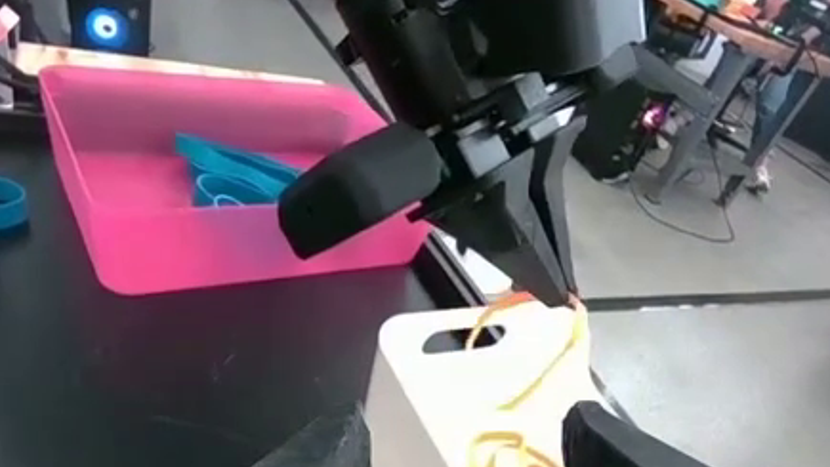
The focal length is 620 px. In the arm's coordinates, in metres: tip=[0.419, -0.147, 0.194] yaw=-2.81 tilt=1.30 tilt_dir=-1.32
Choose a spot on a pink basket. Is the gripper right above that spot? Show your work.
Pink basket: at (163, 244)
Where the gripper would land: below the image
Error right in the image ≈ -0.123 m
Error up in the image ≈ 0.240 m
Image right, in the arm's axes = (cos(yaw), sin(yaw)) = (cos(-2.81), sin(-2.81)) = (-0.946, -0.326)
Image up, in the arm's axes = (-sin(yaw), cos(yaw)) = (0.326, -0.946)
Move = error right · image right + error up · image up = -0.123 · (-0.946, -0.326) + 0.240 · (0.326, -0.946) = (0.195, -0.187) m
New position = tip + move = (0.419, -0.147) + (0.195, -0.187) = (0.614, -0.334) m
Distance to move = √(0.195² + (-0.187)²) = 0.270 m
Lined up (within 0.02 m)? 0.270 ≥ 0.02, so no
